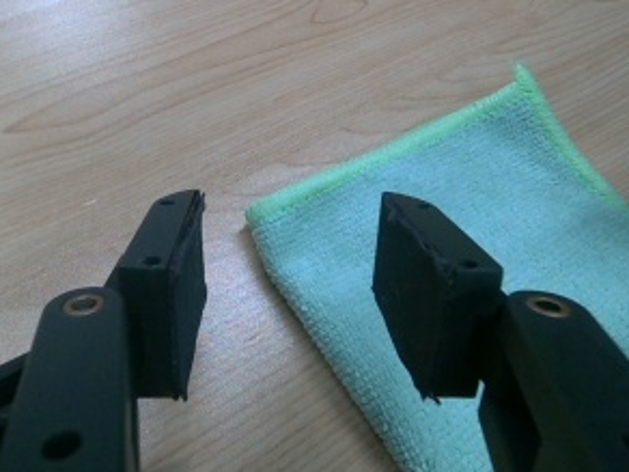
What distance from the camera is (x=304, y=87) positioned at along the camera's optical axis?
17.9cm

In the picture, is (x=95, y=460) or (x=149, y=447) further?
(x=149, y=447)

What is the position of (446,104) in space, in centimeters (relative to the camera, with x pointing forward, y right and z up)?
(19.3, 5.2, 5.2)

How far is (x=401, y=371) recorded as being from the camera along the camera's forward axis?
4.68 inches

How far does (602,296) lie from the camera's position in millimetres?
155

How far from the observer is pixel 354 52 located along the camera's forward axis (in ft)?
0.63

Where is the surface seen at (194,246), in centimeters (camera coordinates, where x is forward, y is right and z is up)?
(8.9, -2.3, -0.2)

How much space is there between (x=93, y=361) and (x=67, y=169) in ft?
0.33

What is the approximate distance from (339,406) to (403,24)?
162 millimetres

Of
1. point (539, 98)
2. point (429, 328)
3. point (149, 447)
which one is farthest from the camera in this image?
point (539, 98)

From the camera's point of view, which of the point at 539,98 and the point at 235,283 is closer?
the point at 235,283

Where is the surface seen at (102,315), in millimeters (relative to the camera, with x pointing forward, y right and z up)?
(67, -32, -12)

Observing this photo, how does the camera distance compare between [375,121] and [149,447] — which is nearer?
[149,447]

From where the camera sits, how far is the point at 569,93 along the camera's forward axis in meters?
0.21

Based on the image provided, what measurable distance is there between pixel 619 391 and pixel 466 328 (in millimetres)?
22

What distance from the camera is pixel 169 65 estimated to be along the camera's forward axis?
0.548ft

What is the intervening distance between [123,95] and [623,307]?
0.576ft

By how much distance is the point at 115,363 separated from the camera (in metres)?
0.06

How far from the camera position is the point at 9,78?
0.485 feet

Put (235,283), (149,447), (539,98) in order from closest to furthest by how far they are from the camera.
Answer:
(149,447) < (235,283) < (539,98)

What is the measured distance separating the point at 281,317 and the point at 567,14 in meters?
0.21

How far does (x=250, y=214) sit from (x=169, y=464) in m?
0.07

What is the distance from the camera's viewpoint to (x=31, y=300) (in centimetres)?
12.0
